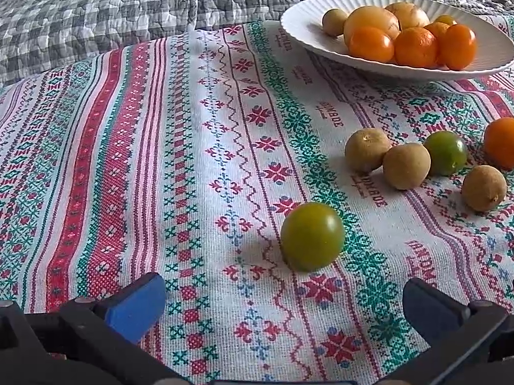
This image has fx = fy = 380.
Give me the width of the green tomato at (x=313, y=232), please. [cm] Maybe 2.8 cm.
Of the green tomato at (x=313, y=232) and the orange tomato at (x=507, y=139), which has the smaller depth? Closer: the green tomato
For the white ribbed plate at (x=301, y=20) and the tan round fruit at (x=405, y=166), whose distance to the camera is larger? It's the white ribbed plate.
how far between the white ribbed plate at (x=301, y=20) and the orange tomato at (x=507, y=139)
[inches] Approximately 8.3 in.
